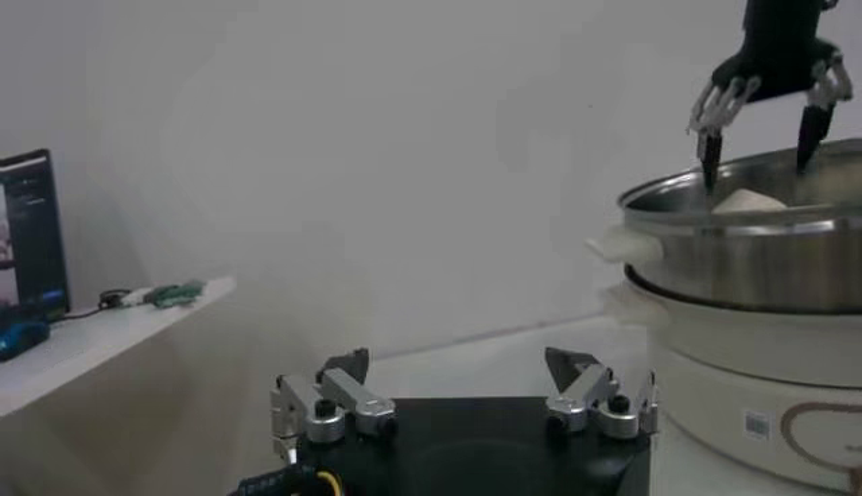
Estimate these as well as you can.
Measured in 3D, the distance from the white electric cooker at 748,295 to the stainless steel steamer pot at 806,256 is 4.3cm.
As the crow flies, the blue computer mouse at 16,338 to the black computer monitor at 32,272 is 24.2cm.
